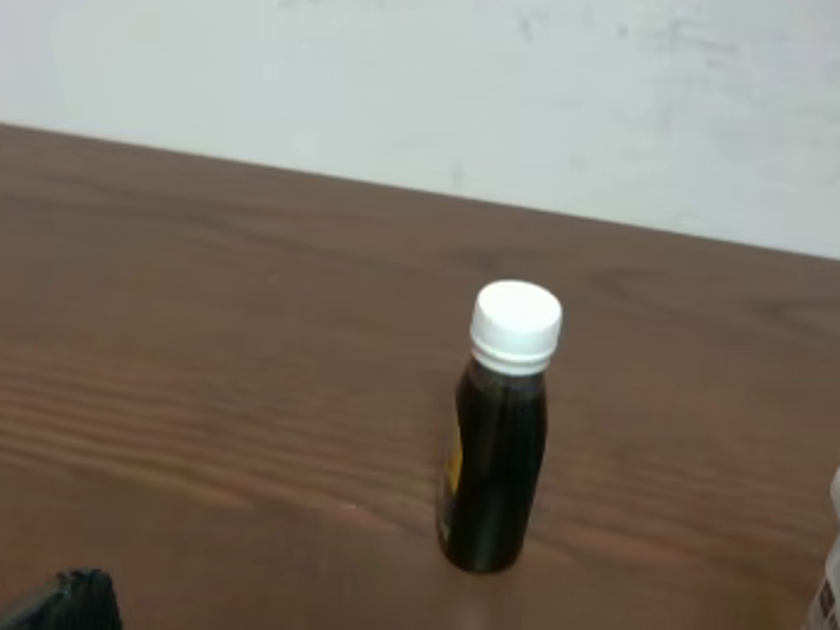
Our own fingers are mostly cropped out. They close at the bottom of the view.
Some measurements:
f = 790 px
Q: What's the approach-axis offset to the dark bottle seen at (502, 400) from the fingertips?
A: approximately 6 in
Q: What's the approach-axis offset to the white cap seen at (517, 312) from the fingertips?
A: approximately 7 in
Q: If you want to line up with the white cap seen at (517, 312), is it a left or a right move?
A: right
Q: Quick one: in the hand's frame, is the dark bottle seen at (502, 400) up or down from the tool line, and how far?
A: 3 in down
